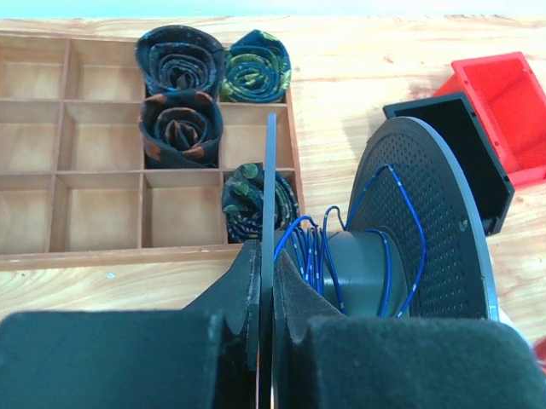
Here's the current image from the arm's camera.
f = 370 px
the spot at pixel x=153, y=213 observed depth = 416 millimeters
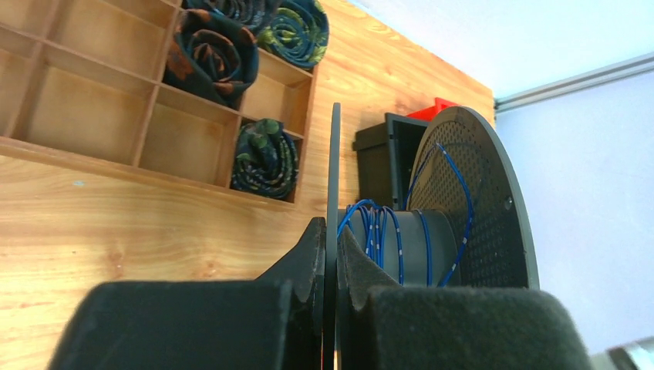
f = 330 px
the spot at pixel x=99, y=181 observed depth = 312 millimeters
